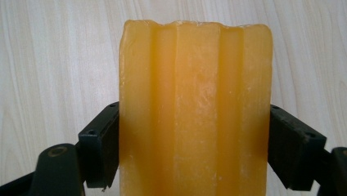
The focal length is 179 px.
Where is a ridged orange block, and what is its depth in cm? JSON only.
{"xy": [195, 102], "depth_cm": 7.6}
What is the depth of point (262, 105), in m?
0.08
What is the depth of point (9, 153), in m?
0.18
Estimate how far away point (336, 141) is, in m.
0.19
